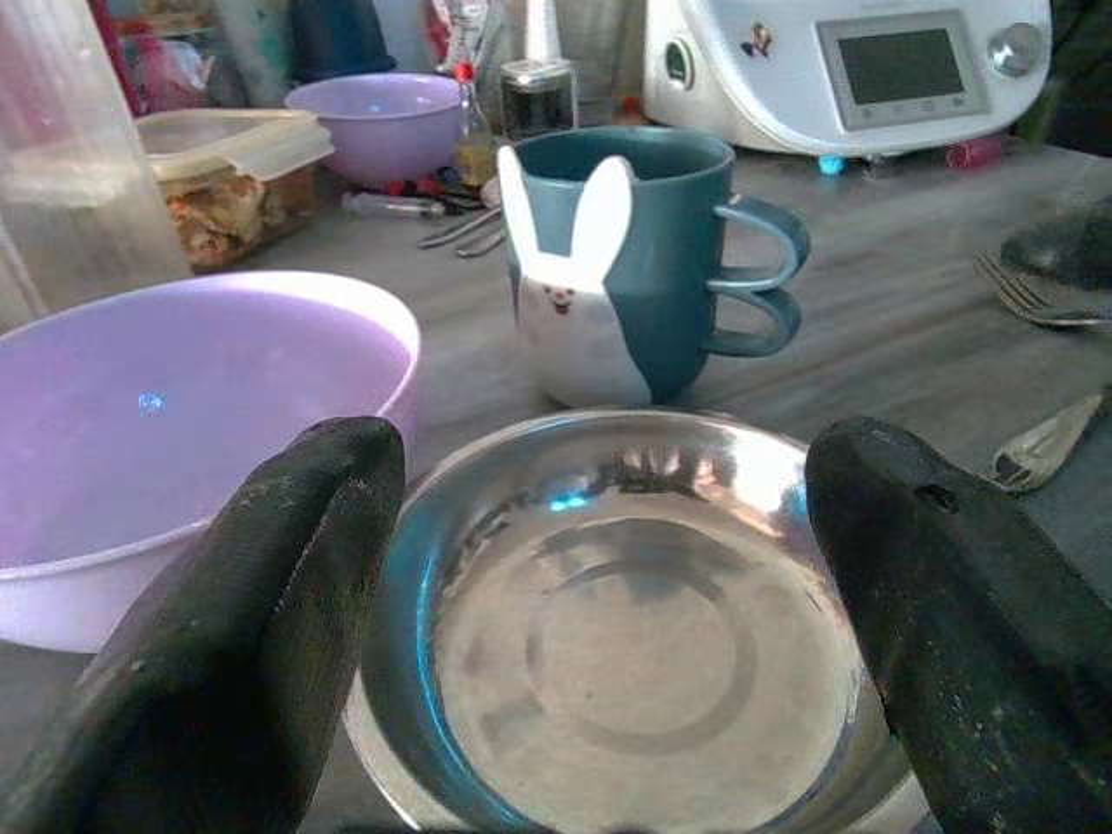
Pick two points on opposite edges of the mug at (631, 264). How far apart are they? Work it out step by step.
Real size ≈ 9.8 cm
Edges: (512, 277), (809, 245)
Size in the image = √((809 − 512)² + (277 − 245)²) = 299 px
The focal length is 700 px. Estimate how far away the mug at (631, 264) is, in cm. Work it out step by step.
Depth = focal length × real size / size in the image = 700 × 9.8 / 299 = 22.9 cm
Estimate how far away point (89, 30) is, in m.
0.28
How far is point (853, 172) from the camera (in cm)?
51.9
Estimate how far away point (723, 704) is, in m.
0.17
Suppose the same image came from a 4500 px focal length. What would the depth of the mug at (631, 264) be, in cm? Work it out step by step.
Depth = focal length × real size / size in the image = 4500 × 9.8 / 299 = 147.5 cm
